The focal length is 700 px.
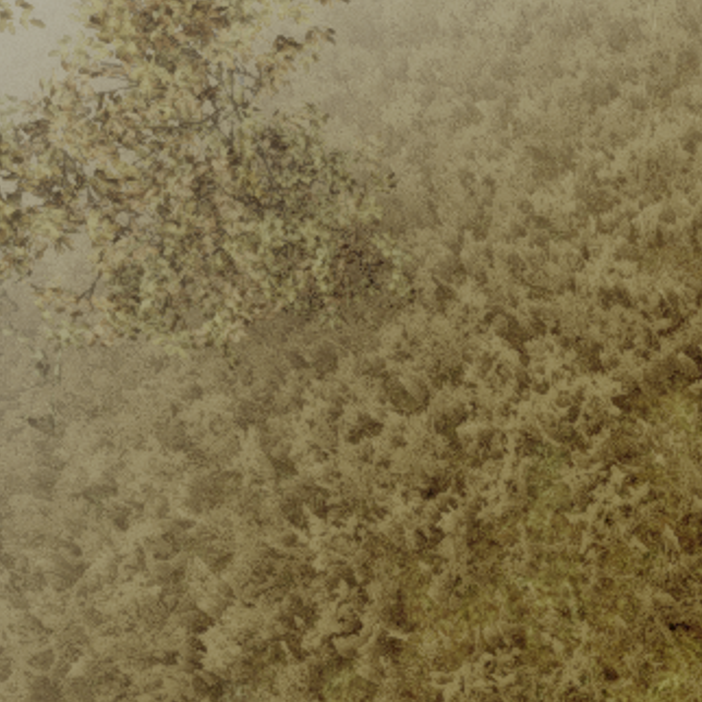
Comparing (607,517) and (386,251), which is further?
(386,251)

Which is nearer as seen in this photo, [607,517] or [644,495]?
[644,495]

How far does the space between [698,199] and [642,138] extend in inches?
40.5

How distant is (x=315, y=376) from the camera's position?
7478 mm

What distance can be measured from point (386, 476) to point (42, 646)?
3603 mm

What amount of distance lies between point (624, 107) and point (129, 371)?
20.3ft

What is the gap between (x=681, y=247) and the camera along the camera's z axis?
601 centimetres

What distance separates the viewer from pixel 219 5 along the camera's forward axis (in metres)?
5.28

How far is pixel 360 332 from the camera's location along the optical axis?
24.2ft

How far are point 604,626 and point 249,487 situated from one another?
3723 mm

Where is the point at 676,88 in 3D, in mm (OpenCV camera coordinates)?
(3533, -2843, 7158)

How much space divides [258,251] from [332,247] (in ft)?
2.09

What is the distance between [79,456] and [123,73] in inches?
176

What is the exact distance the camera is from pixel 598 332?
5.66 m

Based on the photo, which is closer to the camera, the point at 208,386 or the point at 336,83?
the point at 208,386

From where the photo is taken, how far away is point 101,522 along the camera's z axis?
7564 millimetres

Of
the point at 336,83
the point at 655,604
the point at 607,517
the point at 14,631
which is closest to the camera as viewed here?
the point at 655,604

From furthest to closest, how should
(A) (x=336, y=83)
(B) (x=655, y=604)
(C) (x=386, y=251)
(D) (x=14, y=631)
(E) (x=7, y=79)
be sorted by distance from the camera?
(E) (x=7, y=79) → (A) (x=336, y=83) → (D) (x=14, y=631) → (C) (x=386, y=251) → (B) (x=655, y=604)

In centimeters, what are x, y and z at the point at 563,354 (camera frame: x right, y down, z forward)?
(191, 3, 599)

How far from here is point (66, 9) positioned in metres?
17.4

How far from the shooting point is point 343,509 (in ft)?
20.2

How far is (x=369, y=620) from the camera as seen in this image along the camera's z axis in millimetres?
5244

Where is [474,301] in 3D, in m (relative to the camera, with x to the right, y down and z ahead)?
(1.16, -0.45, 6.34)
